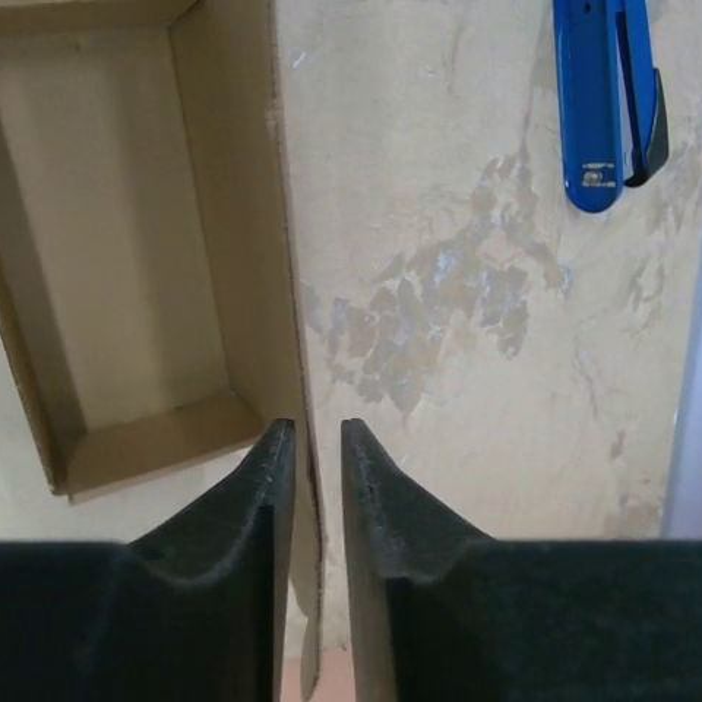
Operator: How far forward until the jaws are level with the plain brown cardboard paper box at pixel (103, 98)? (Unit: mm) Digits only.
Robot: 169
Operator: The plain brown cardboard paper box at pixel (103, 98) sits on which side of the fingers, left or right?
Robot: left
